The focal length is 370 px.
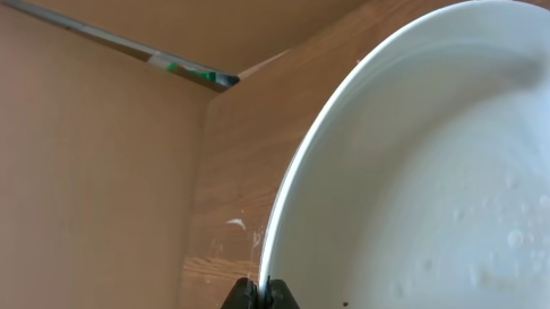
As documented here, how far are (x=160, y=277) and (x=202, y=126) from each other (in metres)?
0.366

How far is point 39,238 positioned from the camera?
0.673m

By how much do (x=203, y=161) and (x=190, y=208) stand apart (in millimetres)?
114

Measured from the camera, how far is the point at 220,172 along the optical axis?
2.521ft

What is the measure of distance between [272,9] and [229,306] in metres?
0.591

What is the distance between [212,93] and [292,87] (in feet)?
1.147

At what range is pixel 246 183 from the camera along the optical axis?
0.676 meters

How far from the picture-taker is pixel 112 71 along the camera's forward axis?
808 millimetres

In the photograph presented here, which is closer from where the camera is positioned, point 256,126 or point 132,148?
point 256,126

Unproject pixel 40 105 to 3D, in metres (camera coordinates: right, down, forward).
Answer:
(-0.470, -0.098, 0.717)

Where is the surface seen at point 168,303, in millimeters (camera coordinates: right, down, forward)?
(-232, 323, 774)

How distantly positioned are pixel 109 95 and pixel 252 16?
1.249 feet

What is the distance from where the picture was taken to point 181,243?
0.815m

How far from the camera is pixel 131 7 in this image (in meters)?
0.656

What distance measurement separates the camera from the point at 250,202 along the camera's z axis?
645mm

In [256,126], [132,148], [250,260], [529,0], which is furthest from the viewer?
[132,148]

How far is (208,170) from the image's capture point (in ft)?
2.677

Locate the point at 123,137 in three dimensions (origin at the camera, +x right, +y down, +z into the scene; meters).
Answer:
(-0.332, -0.037, 0.794)

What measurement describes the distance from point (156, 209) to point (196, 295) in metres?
0.210

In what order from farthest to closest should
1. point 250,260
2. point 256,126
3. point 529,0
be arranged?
point 256,126
point 250,260
point 529,0

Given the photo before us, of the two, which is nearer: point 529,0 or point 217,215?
point 529,0

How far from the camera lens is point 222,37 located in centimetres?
71.2
